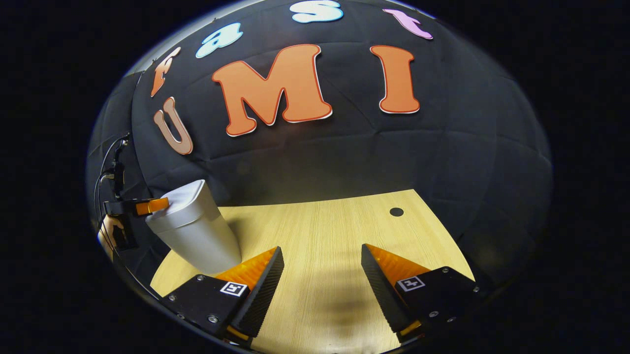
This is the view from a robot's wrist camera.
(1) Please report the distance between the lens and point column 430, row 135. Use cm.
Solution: Maybe 44.3 centimeters.
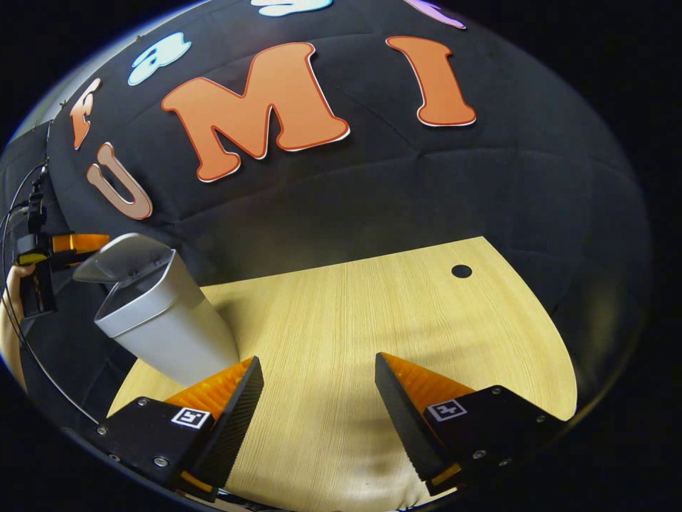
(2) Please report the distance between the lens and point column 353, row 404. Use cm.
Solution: Maybe 31.6 centimeters.
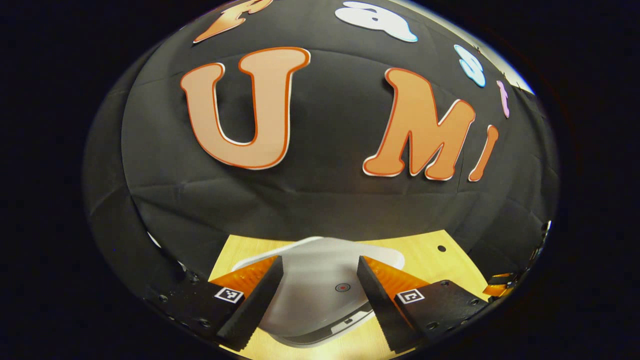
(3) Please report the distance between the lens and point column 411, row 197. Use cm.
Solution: Maybe 49.0 centimeters.
